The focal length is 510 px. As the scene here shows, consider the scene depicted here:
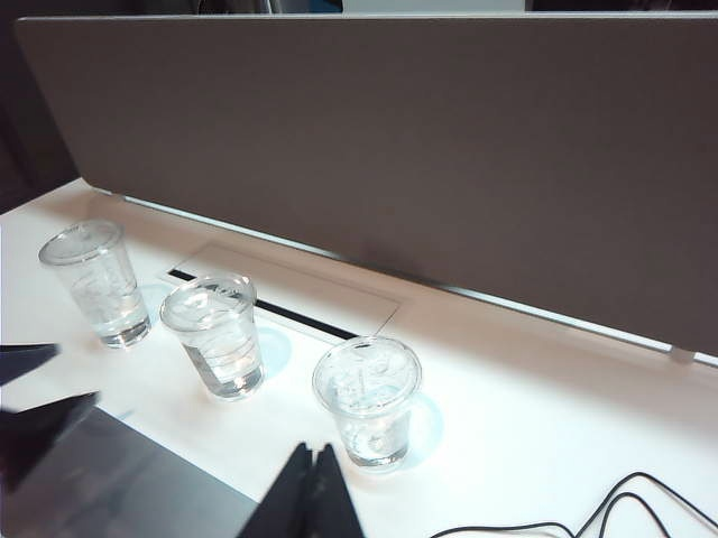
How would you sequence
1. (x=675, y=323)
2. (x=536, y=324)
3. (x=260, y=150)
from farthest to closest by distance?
1. (x=260, y=150)
2. (x=536, y=324)
3. (x=675, y=323)

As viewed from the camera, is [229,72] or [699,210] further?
[229,72]

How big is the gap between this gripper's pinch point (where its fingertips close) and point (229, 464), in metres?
0.462

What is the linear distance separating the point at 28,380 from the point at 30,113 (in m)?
1.831

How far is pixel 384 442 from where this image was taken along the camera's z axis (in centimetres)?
45.1

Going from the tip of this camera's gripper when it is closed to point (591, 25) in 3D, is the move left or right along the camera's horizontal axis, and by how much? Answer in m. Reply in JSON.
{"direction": "right", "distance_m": 0.186}

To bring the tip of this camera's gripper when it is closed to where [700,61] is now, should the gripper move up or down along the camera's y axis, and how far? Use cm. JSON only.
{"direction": "up", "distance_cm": 18.9}

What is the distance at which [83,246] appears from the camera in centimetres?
61.3

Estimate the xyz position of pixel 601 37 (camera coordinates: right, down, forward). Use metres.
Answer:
(0.185, -0.180, 0.401)

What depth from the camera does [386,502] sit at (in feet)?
1.507

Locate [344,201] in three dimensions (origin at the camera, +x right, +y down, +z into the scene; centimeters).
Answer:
(-2.8, -8.9, 68.7)

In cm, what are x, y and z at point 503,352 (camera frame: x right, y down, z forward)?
(16.1, 10.0, 59.7)

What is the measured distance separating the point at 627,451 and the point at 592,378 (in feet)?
0.297

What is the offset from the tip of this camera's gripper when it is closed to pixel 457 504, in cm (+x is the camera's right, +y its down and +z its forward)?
(8.9, 17.2, 35.4)

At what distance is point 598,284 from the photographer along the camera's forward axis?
0.548m

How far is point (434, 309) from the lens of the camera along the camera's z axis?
674 millimetres

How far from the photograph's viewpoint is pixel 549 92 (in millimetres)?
450

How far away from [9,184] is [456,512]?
2.268 metres

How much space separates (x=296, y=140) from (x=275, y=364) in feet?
0.946

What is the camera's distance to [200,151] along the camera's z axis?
802mm

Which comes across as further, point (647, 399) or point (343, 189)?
point (343, 189)

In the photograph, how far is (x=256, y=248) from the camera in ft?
2.813

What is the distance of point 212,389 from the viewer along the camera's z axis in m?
0.569

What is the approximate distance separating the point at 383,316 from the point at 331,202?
0.173 metres

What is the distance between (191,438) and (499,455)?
317mm

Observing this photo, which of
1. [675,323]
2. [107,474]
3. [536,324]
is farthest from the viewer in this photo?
[536,324]

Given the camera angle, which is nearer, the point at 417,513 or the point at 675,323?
the point at 417,513
